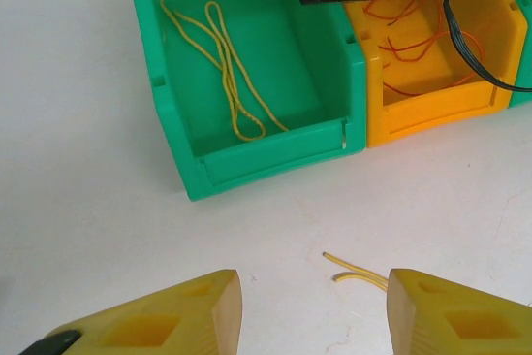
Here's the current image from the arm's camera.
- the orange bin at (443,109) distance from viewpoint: 27.0 cm.
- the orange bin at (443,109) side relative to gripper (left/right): Right.
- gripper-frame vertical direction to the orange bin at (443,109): Down.
